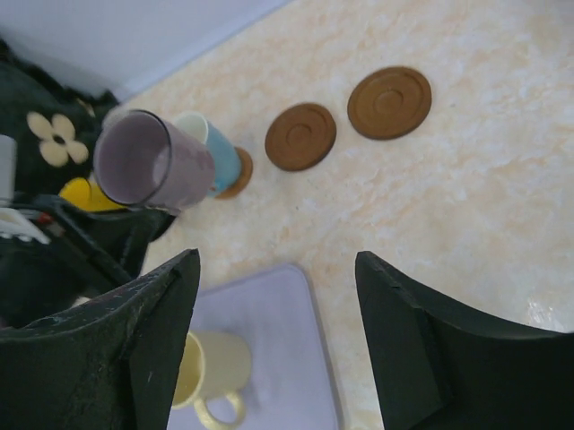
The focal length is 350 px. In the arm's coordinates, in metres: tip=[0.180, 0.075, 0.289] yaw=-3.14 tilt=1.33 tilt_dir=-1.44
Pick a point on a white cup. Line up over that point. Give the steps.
White cup: at (216, 360)
Going straight down, the gripper lands at: (394, 332)
Offset right in the image ≈ -0.176 m
Offset up in the image ≈ -0.029 m
Image right, in the arm's axes = (cos(yaw), sin(yaw)) = (cos(-3.14), sin(-3.14)) = (-1.000, -0.002)
Image up, in the arm's axes = (-sin(yaw), cos(yaw)) = (0.002, -1.000)
Move = offset right × image right + offset up × image up = -0.176 × (-1.000, -0.002) + (-0.029) × (0.002, -1.000) = (0.176, 0.029) m
New position = tip + move = (0.180, 0.075) + (0.176, 0.029) = (0.356, 0.104) m
Distance to move = √(0.176² + 0.029²) = 0.178 m
Lined up before moving (within 0.02 m)? 0.178 ≥ 0.02, so no
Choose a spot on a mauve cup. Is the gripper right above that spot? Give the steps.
Mauve cup: at (150, 165)
Going straight down, the gripper lands at: (394, 332)
Offset right in the image ≈ -0.202 m
Offset up in the image ≈ 0.159 m
Image right, in the arm's axes = (cos(yaw), sin(yaw)) = (cos(-3.14), sin(-3.14)) = (-1.000, -0.002)
Image up, in the arm's axes = (-sin(yaw), cos(yaw)) = (0.002, -1.000)
Move = offset right × image right + offset up × image up = -0.202 × (-1.000, -0.002) + 0.159 × (0.002, -1.000) = (0.202, -0.159) m
New position = tip + move = (0.180, 0.075) + (0.202, -0.159) = (0.382, -0.084) m
Distance to move = √(0.202² + (-0.159)²) = 0.257 m
Lined up (within 0.02 m)? 0.257 ≥ 0.02, so no
